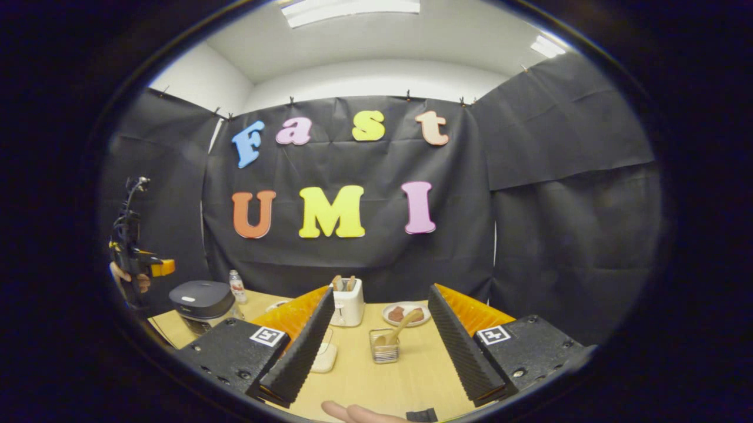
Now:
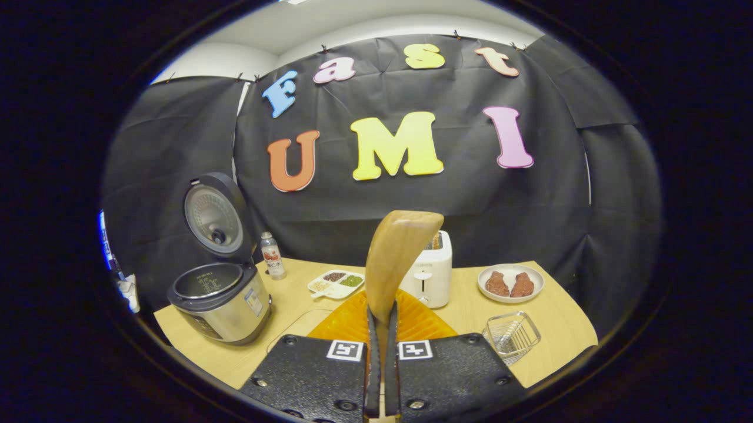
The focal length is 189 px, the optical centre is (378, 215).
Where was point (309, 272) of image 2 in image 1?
[265, 301]
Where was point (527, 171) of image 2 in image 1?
[431, 234]
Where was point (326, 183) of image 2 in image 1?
[278, 235]
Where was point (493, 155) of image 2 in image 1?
[402, 224]
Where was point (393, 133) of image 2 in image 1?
[330, 202]
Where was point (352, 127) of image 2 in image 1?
[300, 193]
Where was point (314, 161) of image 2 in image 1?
[270, 217]
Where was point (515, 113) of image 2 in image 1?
[428, 186]
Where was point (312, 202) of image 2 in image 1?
[266, 248]
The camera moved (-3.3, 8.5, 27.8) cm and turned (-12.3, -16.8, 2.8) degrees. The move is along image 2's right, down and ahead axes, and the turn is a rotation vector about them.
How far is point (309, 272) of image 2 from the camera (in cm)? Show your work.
Match in image 1: (265, 301)
Lens distortion: too large to triangulate
Depth by eye ≈ 65.0 cm
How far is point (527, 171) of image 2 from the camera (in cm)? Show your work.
Match in image 1: (431, 234)
Lens distortion: too large to triangulate
Depth by eye ≈ 53.8 cm
